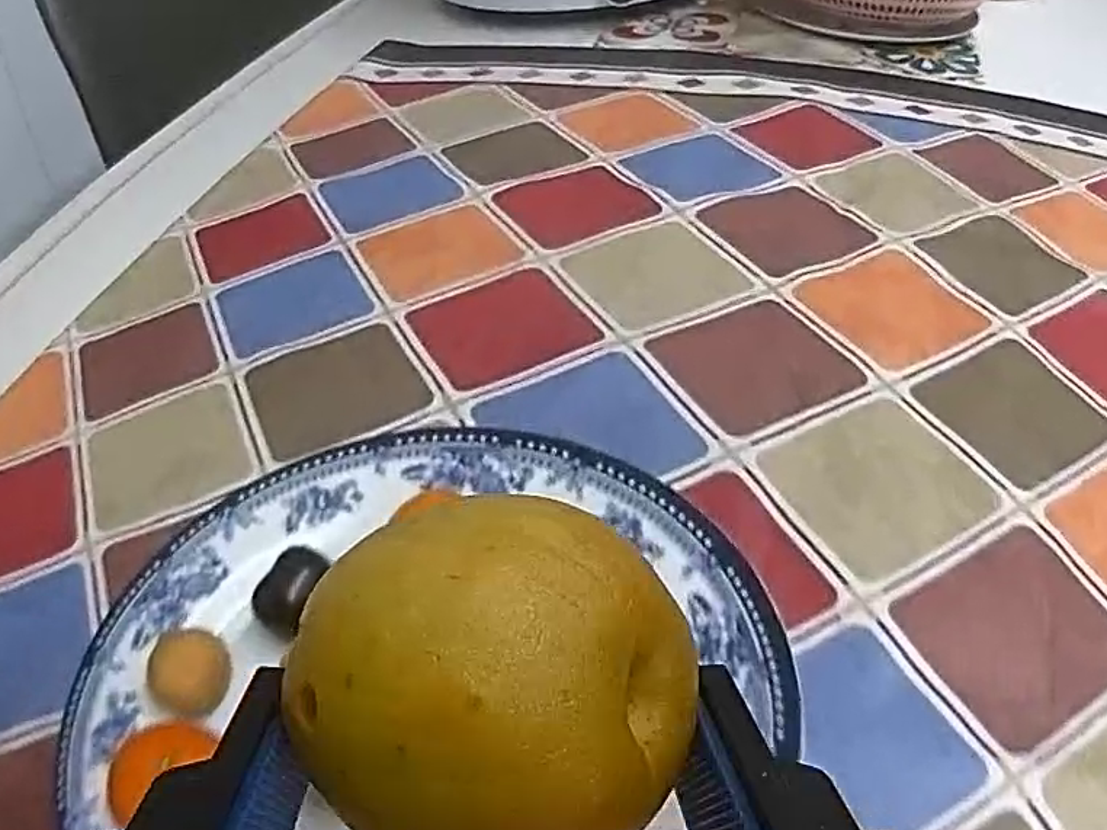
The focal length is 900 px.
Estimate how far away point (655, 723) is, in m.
0.10
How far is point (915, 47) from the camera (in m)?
0.57
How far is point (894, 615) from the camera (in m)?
0.25
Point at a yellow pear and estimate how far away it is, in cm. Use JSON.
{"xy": [490, 708], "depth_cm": 9.1}
